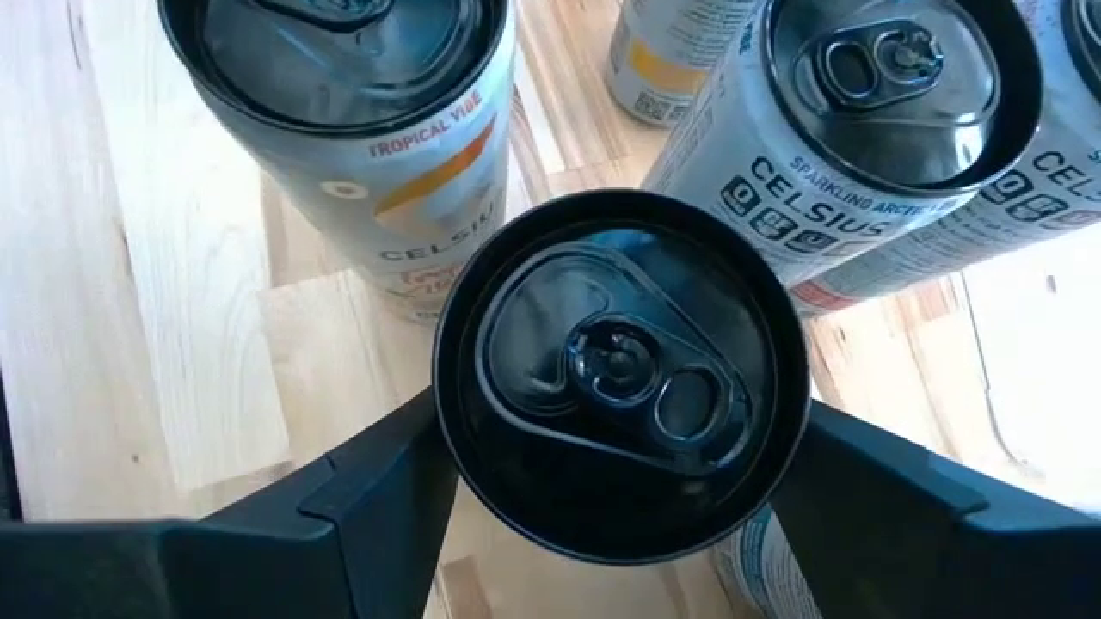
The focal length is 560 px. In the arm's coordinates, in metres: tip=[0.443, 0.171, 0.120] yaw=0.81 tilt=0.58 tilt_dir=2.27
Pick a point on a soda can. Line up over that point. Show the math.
Soda can: pixel (1041, 203)
Going straight down, the gripper lands at: (614, 403)
Gap right in the image ≈ 0.102 m
Gap up in the image ≈ 0.046 m
Image right, in the arm's axes = (cos(yaw), sin(yaw)) = (cos(0.81), sin(0.81)) = (0.689, 0.724)
Image up, in the arm's axes = (-sin(yaw), cos(yaw)) = (-0.724, 0.689)
Move = gap right × image right + gap up × image up = 0.102 × (0.689, 0.724) + 0.046 × (-0.724, 0.689) = (0.037, 0.106) m
New position = tip + move = (0.443, 0.171) + (0.037, 0.106) = (0.480, 0.277) m
Length of the move = √(0.037² + 0.106²) = 0.112 m
Lined up to begin with (within 0.02 m)? 0.112 ≥ 0.02, so no
